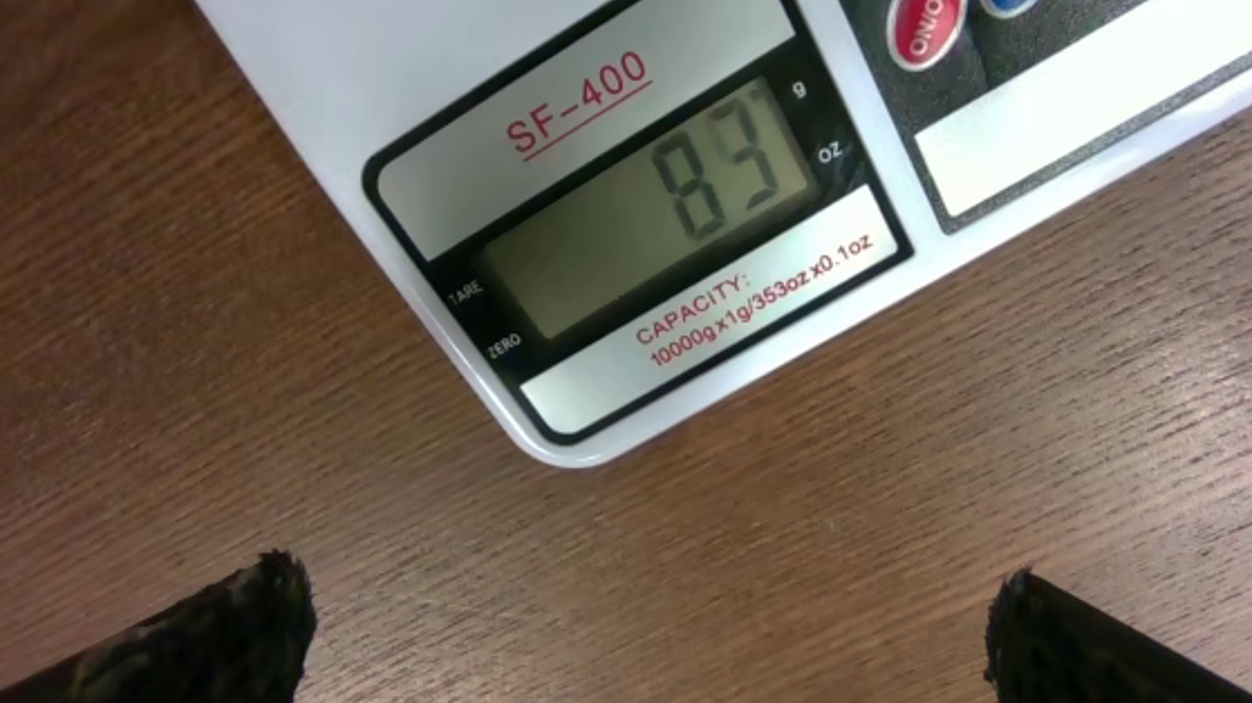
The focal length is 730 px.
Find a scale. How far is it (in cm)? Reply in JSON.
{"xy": [659, 148], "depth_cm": 10.9}
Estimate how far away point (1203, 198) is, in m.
0.129
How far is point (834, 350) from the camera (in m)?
0.136
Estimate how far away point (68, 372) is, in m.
0.139
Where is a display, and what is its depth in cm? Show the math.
Location: (720, 173)
Edge pixels: (515, 300), (791, 134)
Apparent span = sqrt((791 - 515)^2 + (300 - 134)^2) = 322 px
True span: about 5.0 cm
Depth = focal length * true span / apparent span = 730 * 5.0 / 322 = 11.3 cm
